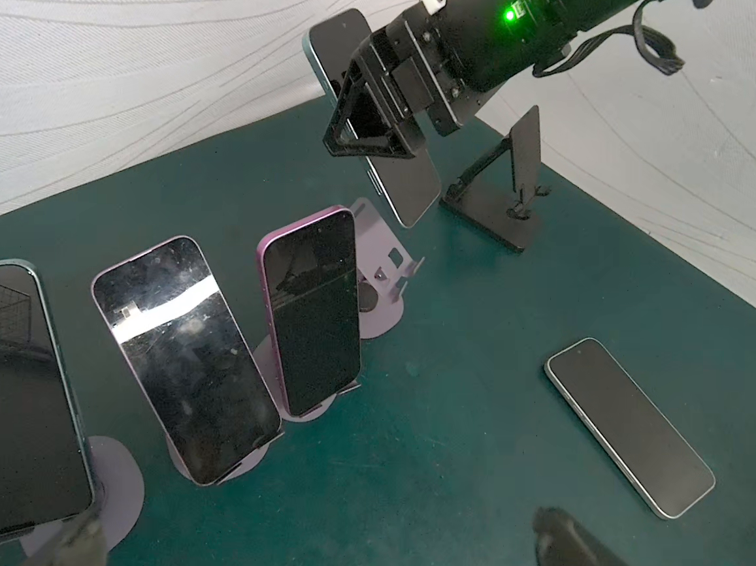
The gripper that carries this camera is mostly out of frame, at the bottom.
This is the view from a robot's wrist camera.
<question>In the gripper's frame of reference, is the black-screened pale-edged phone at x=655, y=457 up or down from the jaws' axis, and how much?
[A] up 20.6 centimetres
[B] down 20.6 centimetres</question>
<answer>[B]</answer>
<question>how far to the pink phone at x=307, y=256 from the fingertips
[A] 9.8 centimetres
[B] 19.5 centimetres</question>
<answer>[B]</answer>
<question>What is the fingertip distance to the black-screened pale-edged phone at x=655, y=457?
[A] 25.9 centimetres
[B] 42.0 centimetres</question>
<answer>[B]</answer>
